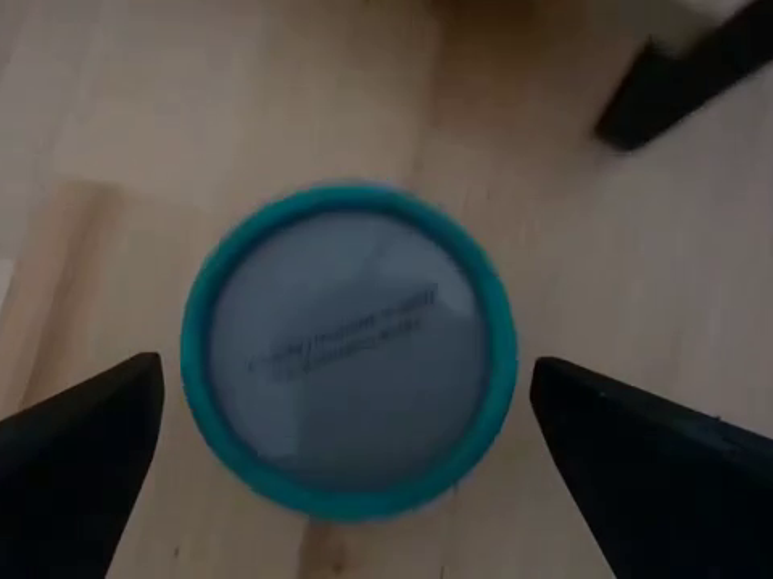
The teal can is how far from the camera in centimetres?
I'd say 10.0cm.

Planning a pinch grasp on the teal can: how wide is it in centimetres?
I'd put it at 6.4cm.

